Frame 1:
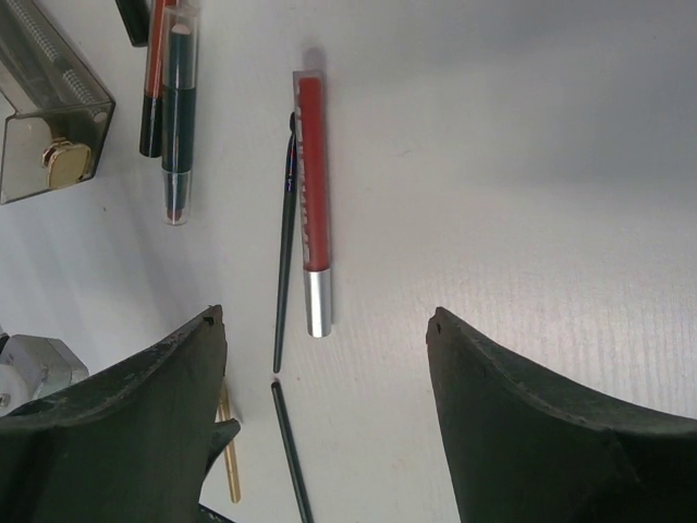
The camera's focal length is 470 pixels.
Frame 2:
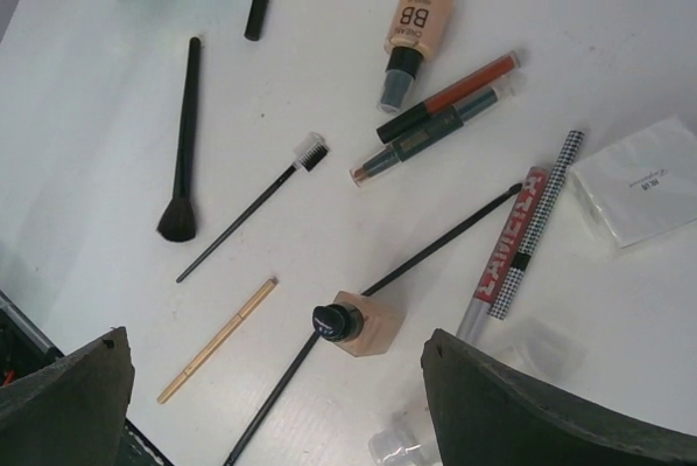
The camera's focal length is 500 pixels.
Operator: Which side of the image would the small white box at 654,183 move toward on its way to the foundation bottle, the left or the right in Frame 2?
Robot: left
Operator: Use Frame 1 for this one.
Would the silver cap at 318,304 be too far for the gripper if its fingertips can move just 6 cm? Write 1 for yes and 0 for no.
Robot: 1
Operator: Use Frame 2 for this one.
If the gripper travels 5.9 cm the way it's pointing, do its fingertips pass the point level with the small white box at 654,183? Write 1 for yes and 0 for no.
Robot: 0
